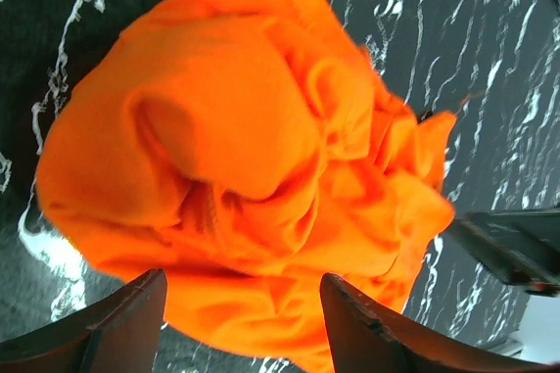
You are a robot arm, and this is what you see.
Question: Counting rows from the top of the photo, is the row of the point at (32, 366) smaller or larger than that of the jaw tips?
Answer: Larger.

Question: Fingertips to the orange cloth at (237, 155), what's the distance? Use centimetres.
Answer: 4.9 cm.

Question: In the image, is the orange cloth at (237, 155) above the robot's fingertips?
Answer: Yes.

